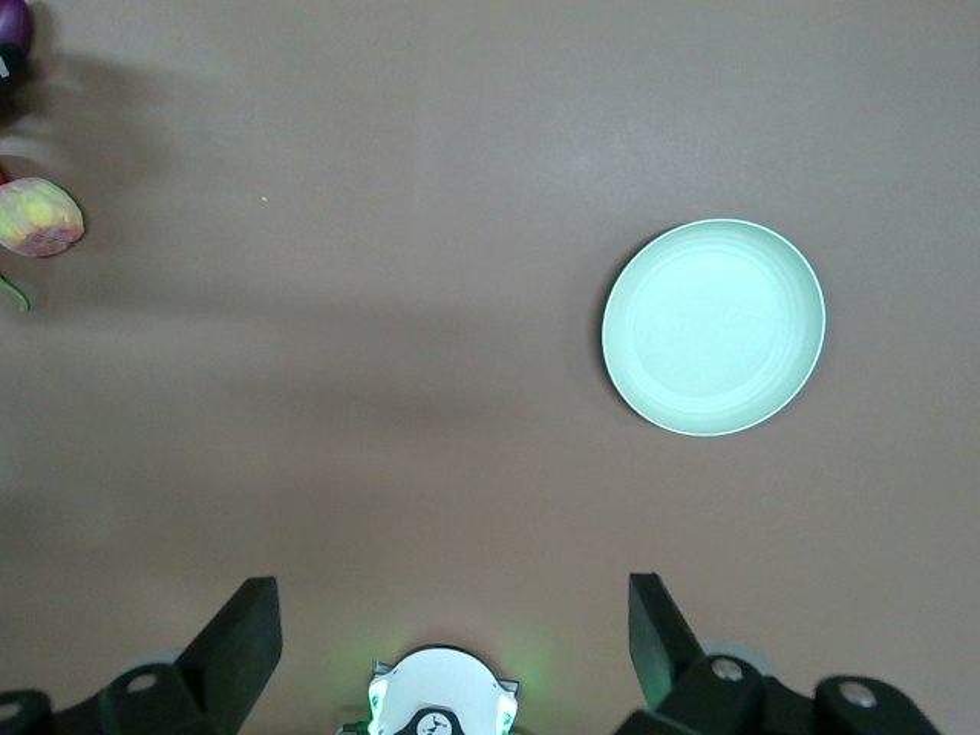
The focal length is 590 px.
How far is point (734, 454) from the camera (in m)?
0.655
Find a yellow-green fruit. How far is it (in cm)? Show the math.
Location: (37, 216)
Opposite edges: (42, 179), (42, 258)
Apparent size = 258 - 179 = 79 px
Real size: about 7.7 cm
Distance = focal length * real size / apparent size = 590 * 7.7 / 79 = 57.5 cm
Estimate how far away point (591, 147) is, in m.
0.584
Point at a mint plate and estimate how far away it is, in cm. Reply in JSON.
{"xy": [714, 328], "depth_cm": 61.8}
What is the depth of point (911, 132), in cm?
56.5
